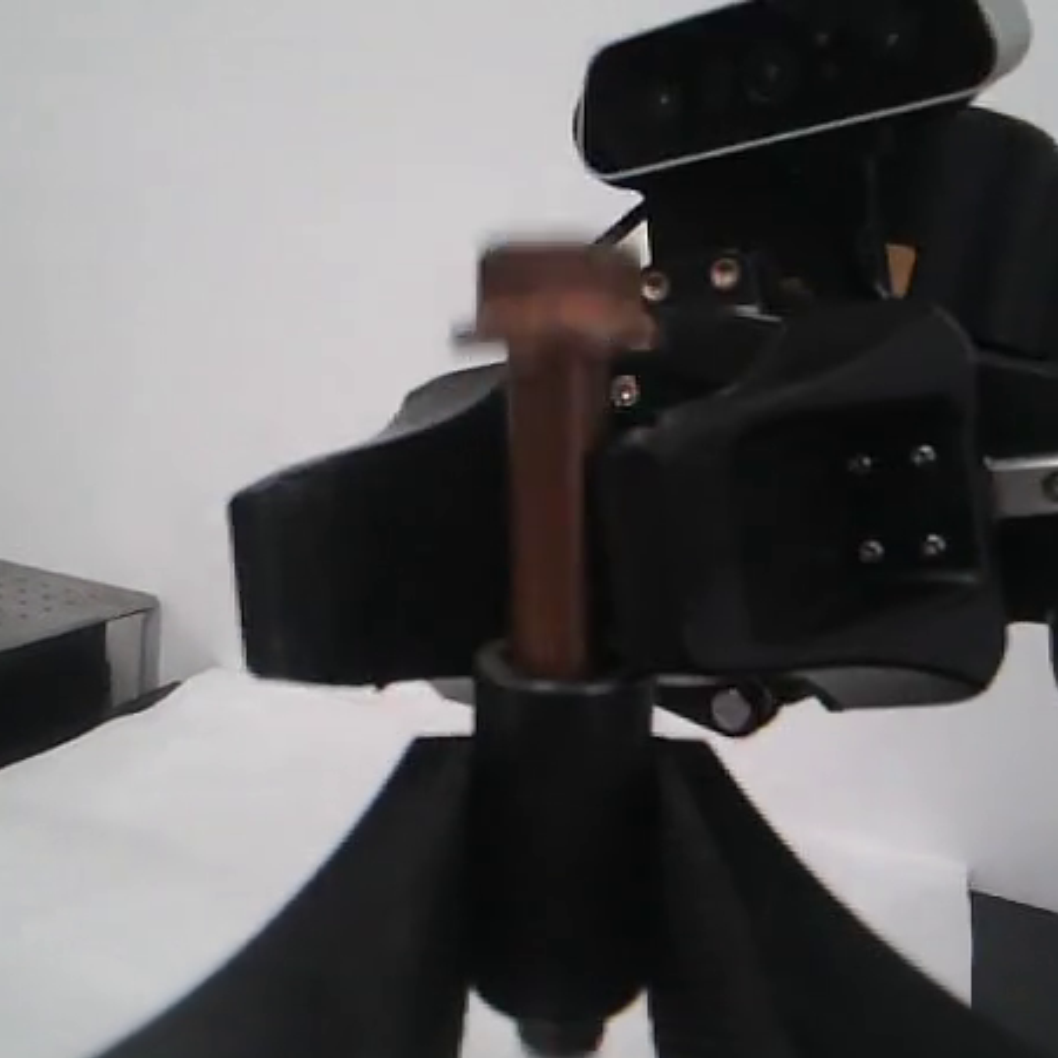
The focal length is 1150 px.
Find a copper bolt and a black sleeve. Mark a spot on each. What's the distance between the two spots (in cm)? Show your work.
Copper bolt: at (552, 468), depth ≈ 10.2 cm
Black sleeve: at (561, 707), depth ≈ 10.1 cm
Difference in the image plane ≈ 2.1 cm
Depth difference = 10.2 - 10.1 = 0.1 cm
Distance = √(difference in the image plane² + depth difference²) = √(2.1² + 0.1²) = 2.1 cm
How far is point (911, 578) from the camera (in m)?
0.157
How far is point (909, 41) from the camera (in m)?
0.176
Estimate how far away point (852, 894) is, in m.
0.681
